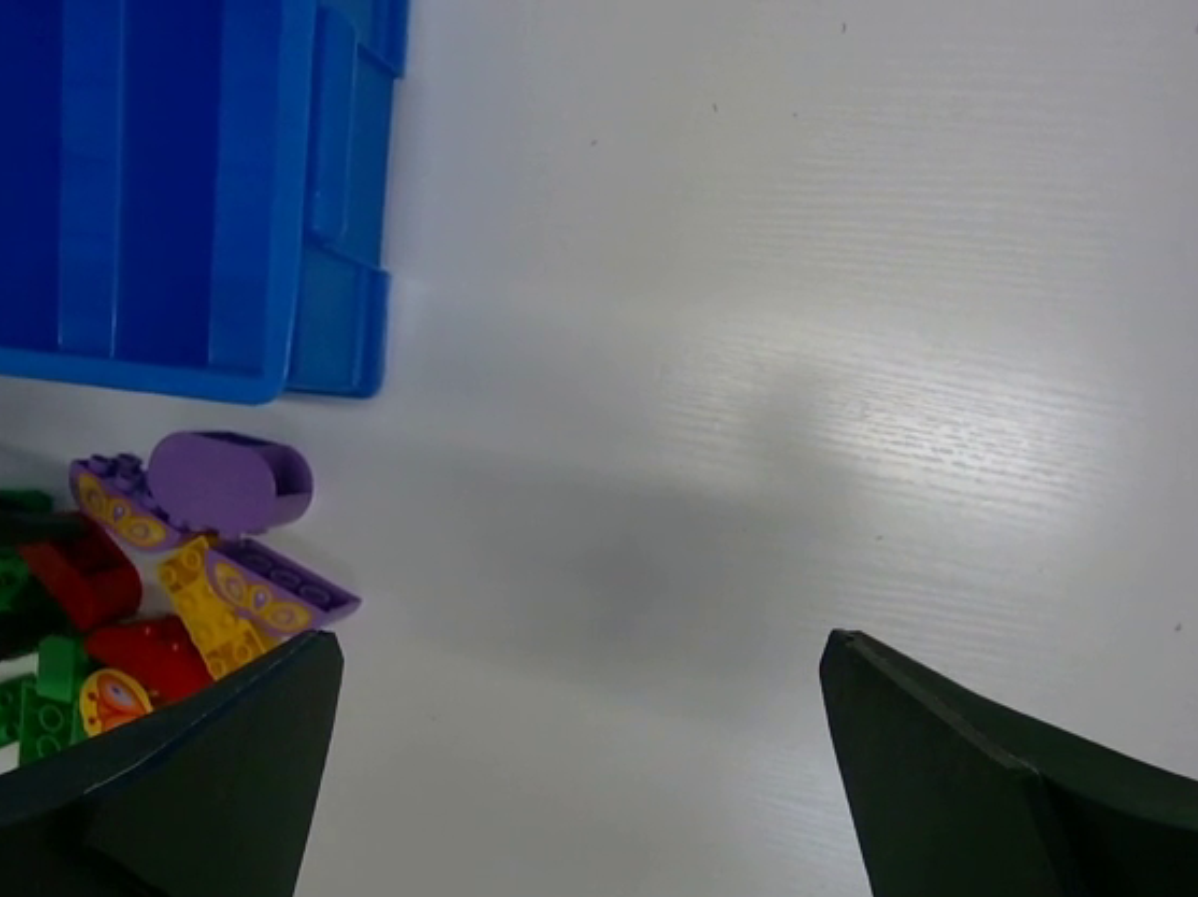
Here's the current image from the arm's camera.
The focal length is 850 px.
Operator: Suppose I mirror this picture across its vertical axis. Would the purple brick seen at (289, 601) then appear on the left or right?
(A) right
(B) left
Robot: (A)
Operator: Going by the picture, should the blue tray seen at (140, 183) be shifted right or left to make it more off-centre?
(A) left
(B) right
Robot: (A)
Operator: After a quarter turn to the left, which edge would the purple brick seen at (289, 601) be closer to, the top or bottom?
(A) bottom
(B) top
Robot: (A)
